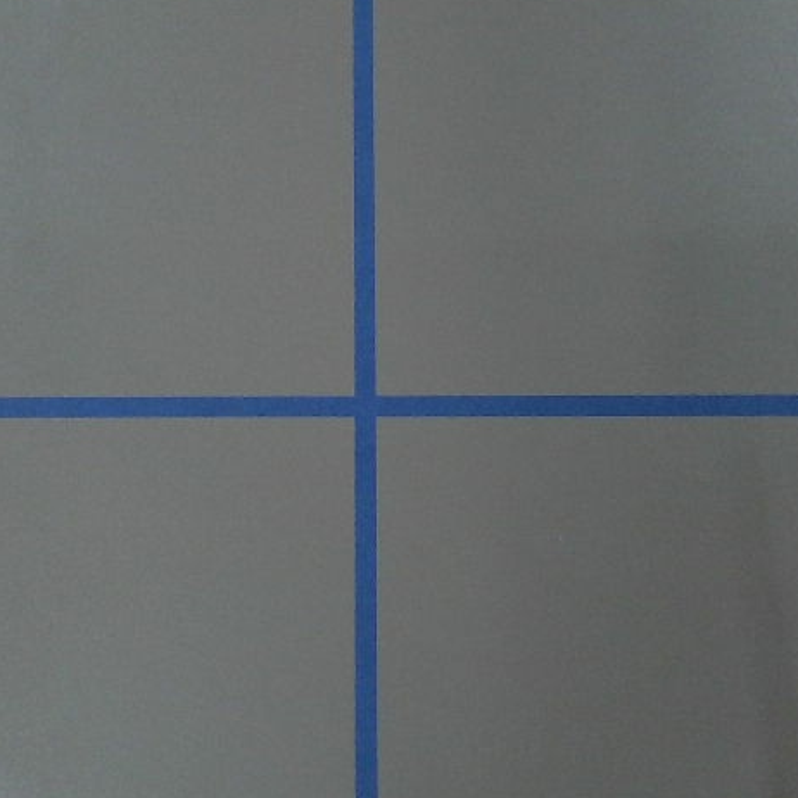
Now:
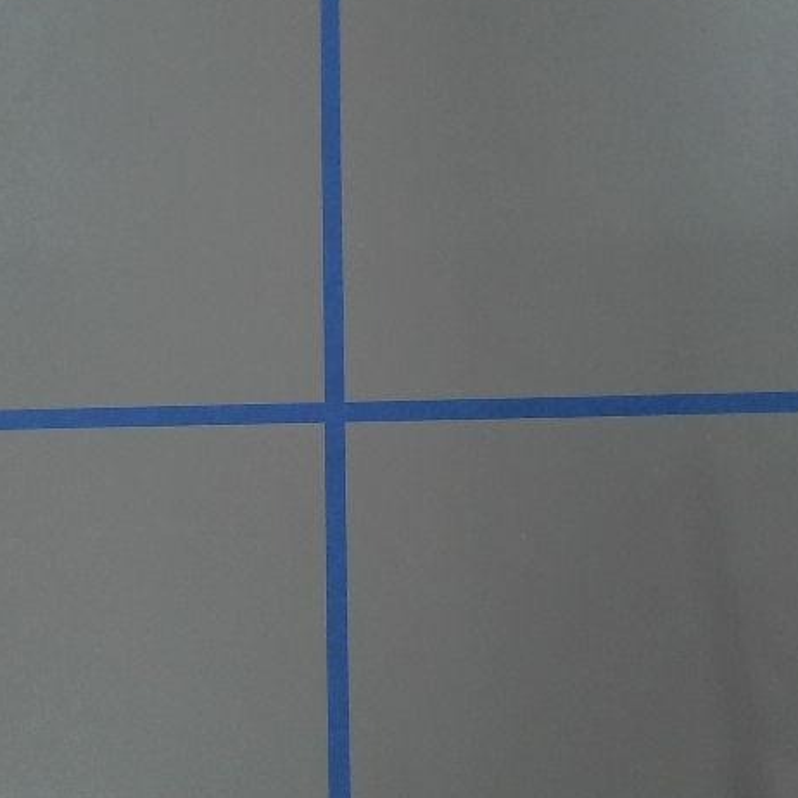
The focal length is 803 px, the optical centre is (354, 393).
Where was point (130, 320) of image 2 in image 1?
[153, 307]
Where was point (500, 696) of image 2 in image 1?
[533, 704]
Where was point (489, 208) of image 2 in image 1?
[529, 195]
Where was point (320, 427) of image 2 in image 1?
[350, 421]
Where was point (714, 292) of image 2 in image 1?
[763, 287]
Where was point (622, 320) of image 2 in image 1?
[667, 314]
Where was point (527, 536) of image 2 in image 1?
[564, 538]
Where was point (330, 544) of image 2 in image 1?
[359, 544]
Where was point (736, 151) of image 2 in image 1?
[789, 138]
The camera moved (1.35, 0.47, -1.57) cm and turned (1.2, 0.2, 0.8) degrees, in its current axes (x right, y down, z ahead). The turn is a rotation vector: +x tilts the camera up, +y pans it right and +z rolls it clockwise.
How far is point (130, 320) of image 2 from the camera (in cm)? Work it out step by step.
Match in image 1: (153, 307)
Lens distortion: small
Without the rotation = (153, 307) rotated by (-1.2, -0.2, -0.8) degrees = (149, 327)
Disparity in x = 149 - 130 = 19 px
Pixels from centre = 149 - 354 = -205 px
Depth = (focal length * move right - pixels from centre * move ahead) / disparity = (803 * 1.35 - (-205) * (-1.57)) / 19 = (1084.05 - 321.85) / 19 = 762.2 / 19 = 40.1 cm
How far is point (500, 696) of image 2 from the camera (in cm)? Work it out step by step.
Match in image 1: (533, 704)
Lens distortion: small
Without the rotation = (533, 704) rotated by (-1.2, -0.2, -0.8) degrees = (536, 721)
Disparity in x = 536 - 500 = 36 px
Pixels from centre = 536 - 354 = 182 px
Depth = (focal length * move right - pixels from centre * move ahead) / disparity = (803 * 1.35 - 182 * (-1.57)) / 36 = (1084.05 - (-285.74)) / 36 = 1369.79 / 36 = 38.0 cm
